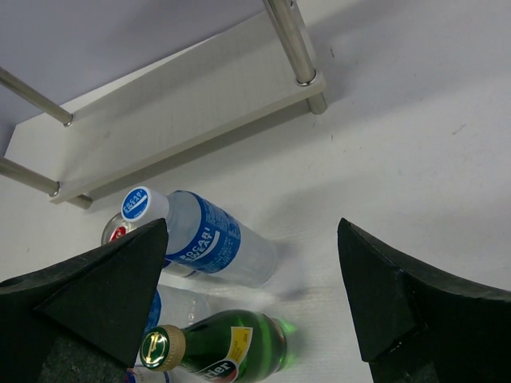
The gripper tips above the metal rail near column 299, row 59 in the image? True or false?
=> False.
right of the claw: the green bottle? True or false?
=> False.
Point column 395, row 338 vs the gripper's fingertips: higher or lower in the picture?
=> Lower.
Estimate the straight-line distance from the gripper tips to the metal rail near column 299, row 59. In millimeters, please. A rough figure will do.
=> 286 millimeters.
